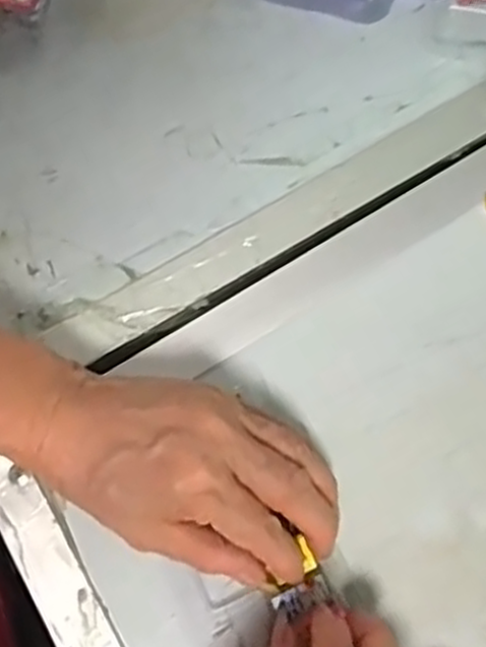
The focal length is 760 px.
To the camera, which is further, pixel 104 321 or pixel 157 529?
pixel 104 321

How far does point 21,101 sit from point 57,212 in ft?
0.22

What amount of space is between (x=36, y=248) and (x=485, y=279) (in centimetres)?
22.8

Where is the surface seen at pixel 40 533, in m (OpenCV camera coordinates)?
(-0.094, 0.095, 0.358)

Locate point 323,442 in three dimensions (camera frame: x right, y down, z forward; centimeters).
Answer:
(3.8, 5.5, 37.1)

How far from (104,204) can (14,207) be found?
4.7 centimetres

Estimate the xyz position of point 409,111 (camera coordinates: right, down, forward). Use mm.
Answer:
(89, -116, 403)

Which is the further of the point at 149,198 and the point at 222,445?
the point at 149,198

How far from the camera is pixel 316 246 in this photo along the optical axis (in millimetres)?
386

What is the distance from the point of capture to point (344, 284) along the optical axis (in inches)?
15.14

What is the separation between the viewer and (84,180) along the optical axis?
0.39 m

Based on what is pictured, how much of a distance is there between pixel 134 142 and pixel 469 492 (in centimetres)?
24.0

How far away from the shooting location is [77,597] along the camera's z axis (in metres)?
0.35

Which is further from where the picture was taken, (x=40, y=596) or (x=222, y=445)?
(x=40, y=596)

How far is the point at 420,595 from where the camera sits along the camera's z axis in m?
0.36

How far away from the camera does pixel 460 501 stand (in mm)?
363

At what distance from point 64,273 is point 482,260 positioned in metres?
0.21

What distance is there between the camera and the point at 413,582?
0.36 m

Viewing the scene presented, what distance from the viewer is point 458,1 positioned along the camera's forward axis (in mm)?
410

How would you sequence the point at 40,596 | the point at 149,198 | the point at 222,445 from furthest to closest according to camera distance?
the point at 149,198 > the point at 40,596 > the point at 222,445

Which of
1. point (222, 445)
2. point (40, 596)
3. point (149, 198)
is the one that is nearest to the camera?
point (222, 445)

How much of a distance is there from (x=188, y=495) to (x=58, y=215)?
16.7cm

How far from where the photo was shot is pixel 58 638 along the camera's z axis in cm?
35.1
